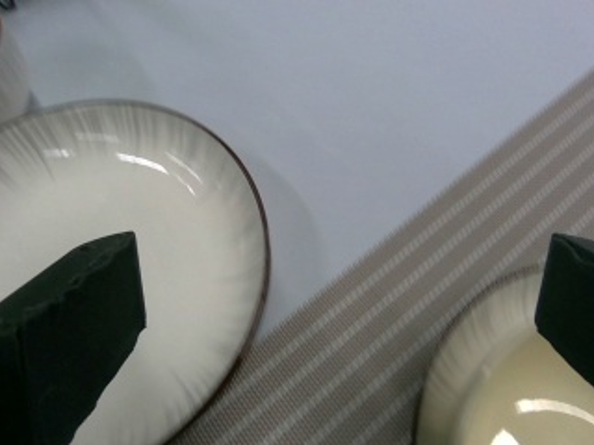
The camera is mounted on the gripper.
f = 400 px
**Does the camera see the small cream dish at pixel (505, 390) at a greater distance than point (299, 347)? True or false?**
false

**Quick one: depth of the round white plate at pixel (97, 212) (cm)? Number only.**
21.9

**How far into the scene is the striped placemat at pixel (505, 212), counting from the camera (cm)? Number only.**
22.6

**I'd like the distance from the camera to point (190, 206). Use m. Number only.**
0.215

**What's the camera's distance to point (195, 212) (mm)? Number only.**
213

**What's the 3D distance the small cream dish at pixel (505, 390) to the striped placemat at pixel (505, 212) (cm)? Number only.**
10.5

